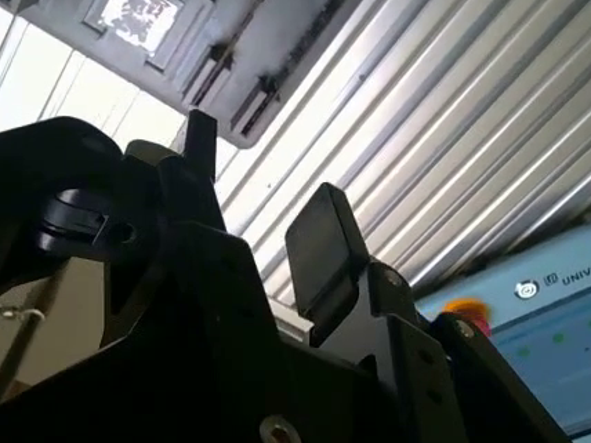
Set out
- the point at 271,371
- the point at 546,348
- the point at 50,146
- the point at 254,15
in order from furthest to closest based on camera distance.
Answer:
the point at 546,348 > the point at 254,15 > the point at 50,146 > the point at 271,371

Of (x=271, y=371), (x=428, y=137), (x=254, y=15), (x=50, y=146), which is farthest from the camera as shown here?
(x=428, y=137)

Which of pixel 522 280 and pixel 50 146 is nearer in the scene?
pixel 50 146

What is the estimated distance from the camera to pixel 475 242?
1.409 feet

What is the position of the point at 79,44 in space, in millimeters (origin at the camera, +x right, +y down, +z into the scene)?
(-132, -108, 318)

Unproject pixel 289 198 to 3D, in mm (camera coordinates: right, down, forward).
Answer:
(-5, -17, 397)

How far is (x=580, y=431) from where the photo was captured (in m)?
0.503

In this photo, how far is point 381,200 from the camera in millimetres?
403

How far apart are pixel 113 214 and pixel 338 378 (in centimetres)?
4.8

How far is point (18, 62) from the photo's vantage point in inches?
12.94

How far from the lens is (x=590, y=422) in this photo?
498mm

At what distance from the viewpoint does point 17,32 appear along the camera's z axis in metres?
0.319

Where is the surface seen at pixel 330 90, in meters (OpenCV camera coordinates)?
(0.023, -0.086, 0.356)

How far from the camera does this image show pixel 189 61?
32.6 cm

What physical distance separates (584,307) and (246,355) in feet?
1.377

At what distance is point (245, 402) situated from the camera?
66 mm

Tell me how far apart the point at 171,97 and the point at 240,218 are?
0.353 feet

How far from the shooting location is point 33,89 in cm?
33.9

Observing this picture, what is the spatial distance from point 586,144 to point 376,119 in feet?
0.486

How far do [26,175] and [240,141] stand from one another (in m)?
0.277

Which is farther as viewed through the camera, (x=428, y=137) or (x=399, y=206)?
(x=399, y=206)

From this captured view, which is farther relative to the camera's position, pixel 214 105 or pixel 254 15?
pixel 214 105
